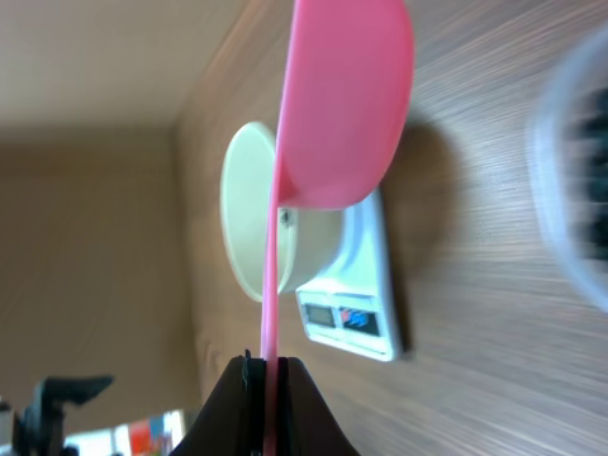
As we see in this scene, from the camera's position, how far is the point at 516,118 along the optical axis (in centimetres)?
26.7

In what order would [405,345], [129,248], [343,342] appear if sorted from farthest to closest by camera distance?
[129,248], [343,342], [405,345]

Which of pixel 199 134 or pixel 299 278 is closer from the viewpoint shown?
pixel 299 278

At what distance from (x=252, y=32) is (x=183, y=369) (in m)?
0.87

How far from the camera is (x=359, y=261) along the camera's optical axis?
1.261 ft

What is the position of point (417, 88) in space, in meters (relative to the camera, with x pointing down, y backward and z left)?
(-0.111, -0.333, -0.089)

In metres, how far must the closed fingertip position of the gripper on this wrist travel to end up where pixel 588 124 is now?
0.17

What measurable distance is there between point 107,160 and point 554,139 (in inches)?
41.73

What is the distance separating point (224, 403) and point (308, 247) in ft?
0.90

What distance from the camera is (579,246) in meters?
0.18

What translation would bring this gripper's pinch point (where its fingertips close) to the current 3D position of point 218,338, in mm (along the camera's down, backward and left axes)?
(211, -802, 182)

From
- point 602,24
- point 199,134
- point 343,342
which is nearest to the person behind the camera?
point 602,24

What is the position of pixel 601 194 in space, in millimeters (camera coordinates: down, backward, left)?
(-13, -173, -118)

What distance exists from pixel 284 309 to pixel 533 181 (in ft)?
1.29

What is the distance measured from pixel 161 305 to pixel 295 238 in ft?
2.81

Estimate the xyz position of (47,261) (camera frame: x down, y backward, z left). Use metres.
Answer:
(0.082, -0.949, 0.628)

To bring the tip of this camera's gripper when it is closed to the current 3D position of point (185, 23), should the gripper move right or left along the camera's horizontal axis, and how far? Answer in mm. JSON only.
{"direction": "left", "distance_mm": 176}

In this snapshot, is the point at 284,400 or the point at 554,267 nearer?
the point at 284,400

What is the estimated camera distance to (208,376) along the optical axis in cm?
101.5

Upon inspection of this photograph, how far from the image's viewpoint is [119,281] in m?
1.02

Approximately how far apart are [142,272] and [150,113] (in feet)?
1.34

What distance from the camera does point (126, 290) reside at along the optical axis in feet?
3.37

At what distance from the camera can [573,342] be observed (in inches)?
9.94

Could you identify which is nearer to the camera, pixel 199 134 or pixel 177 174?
pixel 199 134

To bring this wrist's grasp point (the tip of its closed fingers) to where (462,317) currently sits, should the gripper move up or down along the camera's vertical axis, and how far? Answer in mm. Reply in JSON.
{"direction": "down", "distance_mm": 32}

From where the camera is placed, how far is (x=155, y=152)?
1.09 metres

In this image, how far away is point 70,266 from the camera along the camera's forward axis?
3.183ft
